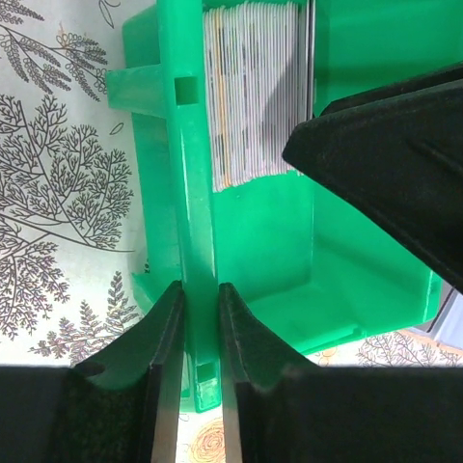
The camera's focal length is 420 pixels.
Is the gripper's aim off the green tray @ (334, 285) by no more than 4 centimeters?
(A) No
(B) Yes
(A) No
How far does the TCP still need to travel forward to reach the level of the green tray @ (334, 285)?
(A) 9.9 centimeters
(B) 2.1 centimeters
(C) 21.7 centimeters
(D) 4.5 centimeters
(D) 4.5 centimeters
